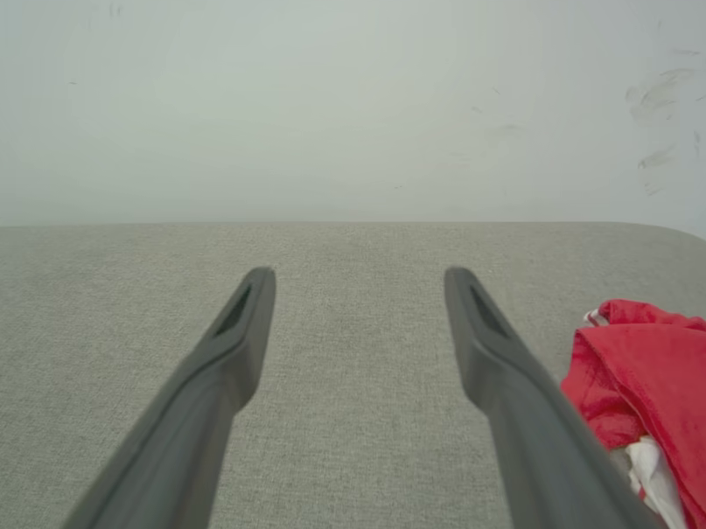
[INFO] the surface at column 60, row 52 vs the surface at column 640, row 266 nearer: The surface at column 640, row 266
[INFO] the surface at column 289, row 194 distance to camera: 69 cm
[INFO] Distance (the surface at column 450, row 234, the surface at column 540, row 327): 17 cm
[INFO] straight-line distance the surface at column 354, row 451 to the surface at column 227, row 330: 20 cm
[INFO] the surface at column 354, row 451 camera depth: 26 cm
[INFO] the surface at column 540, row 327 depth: 34 cm
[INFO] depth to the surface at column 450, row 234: 48 cm
